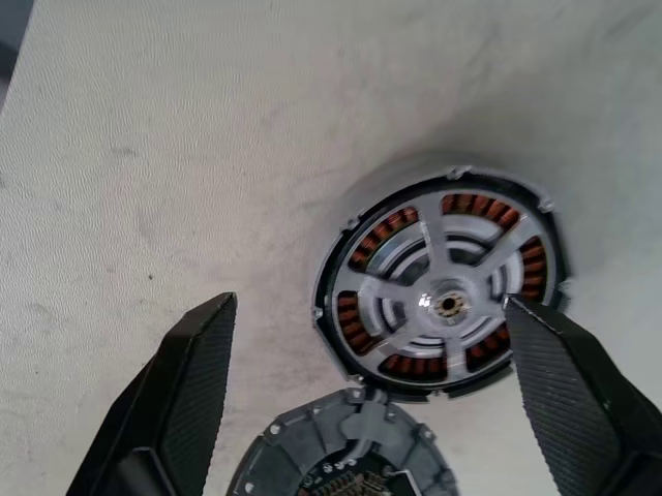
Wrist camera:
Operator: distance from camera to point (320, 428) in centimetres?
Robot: 13.6
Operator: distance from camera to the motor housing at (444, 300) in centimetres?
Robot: 14.2
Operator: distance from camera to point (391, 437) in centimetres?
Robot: 14.3
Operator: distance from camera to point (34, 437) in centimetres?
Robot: 18.9
